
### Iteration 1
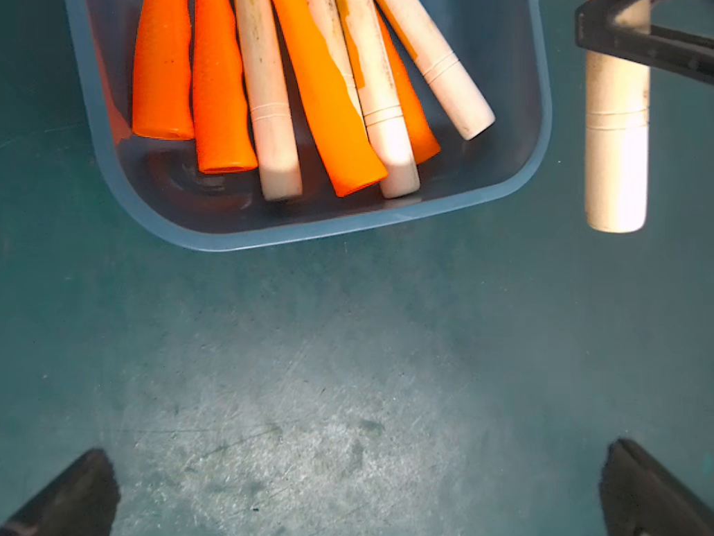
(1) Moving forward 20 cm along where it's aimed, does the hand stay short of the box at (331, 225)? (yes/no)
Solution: No.
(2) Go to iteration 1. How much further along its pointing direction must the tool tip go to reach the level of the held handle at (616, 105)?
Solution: 13.0 cm.
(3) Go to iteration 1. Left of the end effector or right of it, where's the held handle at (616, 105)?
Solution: Right.

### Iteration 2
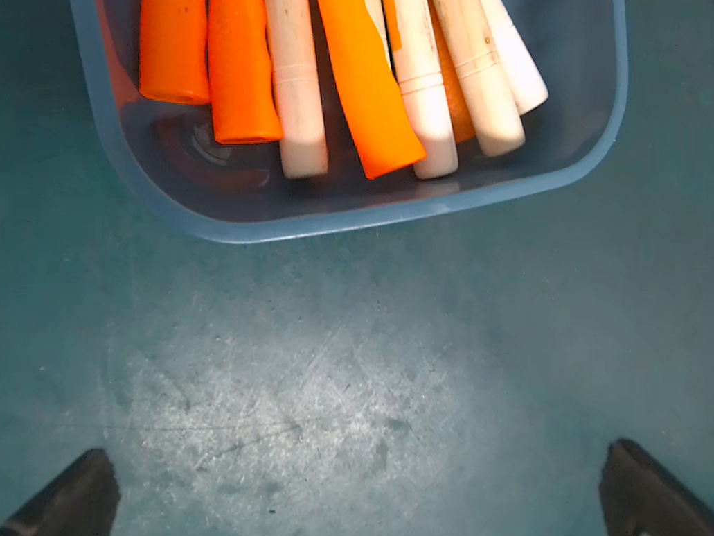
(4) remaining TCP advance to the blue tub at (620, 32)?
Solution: 18.7 cm.
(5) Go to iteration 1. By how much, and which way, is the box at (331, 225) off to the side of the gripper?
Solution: 0.6 cm to the left.
